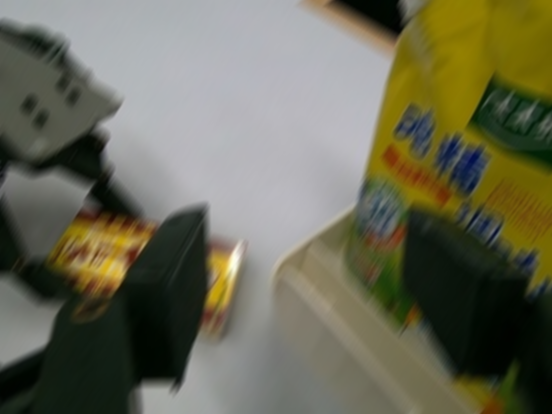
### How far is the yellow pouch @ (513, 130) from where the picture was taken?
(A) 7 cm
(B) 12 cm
B

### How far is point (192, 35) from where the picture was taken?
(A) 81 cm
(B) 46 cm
B

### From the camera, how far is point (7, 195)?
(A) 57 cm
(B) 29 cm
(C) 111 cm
B

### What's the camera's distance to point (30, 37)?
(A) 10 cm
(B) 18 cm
B

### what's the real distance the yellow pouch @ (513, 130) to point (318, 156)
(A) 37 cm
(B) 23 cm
B

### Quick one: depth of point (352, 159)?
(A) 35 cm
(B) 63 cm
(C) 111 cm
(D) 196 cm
A

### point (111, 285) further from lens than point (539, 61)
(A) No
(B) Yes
B

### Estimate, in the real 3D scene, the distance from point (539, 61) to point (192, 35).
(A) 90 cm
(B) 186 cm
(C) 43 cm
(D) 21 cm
C

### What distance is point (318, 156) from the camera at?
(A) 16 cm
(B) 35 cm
B

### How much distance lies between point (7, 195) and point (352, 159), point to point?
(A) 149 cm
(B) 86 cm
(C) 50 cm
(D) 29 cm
D

